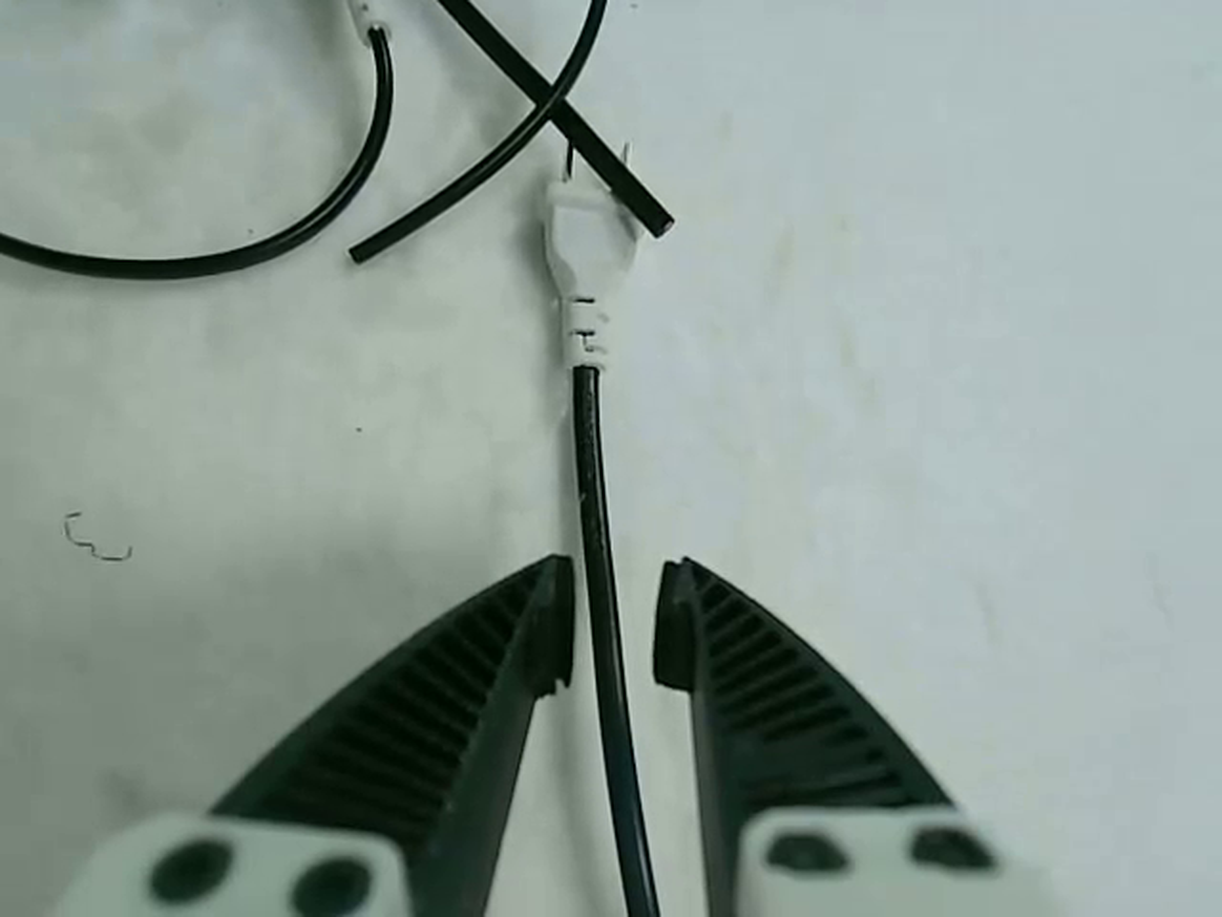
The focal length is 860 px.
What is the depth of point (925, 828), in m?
0.077
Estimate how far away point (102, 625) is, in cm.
14.6
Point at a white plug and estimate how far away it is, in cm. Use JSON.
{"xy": [592, 234], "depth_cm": 18.0}
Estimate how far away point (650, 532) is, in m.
0.173
